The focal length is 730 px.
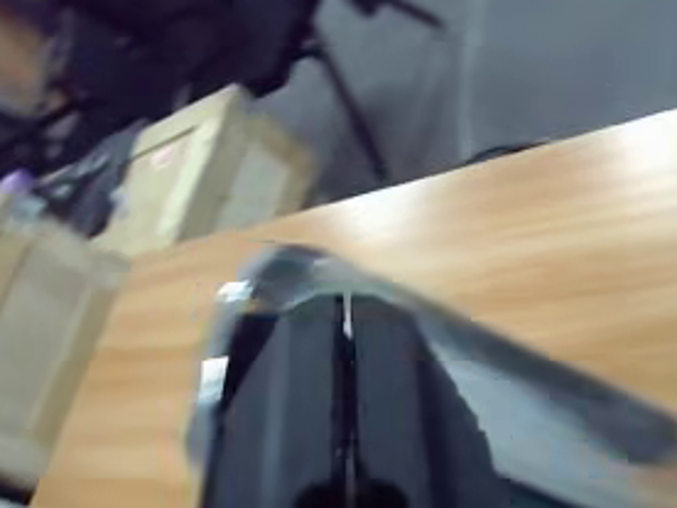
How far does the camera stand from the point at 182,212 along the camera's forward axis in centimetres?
165.4

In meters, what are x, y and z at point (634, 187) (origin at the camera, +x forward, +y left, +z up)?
(0.528, -0.209, 0.046)

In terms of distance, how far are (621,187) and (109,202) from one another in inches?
68.84

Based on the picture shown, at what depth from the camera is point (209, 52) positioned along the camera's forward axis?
1.97 metres

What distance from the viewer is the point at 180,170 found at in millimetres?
1757

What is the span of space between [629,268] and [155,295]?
0.60 m

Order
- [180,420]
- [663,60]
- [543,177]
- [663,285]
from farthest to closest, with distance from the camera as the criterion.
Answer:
[663,60], [180,420], [543,177], [663,285]

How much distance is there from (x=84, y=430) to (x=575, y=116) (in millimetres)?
1334

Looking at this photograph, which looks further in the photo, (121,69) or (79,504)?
(121,69)

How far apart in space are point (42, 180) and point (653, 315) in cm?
262.6

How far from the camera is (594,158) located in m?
0.57

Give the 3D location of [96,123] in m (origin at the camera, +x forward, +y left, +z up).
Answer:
(2.772, 0.891, 0.473)

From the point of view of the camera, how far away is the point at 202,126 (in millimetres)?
1806

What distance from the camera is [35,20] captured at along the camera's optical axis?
3824 millimetres

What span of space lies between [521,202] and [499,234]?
3.1 cm

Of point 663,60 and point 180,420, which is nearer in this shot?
point 180,420

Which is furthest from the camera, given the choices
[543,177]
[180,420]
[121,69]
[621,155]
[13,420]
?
[121,69]

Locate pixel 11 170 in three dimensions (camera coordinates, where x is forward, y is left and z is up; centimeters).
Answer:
(293.1, 128.9, 32.3)

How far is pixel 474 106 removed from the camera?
6.558 ft

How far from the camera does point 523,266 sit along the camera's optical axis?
0.55 metres

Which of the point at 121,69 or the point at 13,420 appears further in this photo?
the point at 121,69

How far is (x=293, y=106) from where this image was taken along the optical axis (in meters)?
2.62

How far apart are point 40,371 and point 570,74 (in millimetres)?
1403
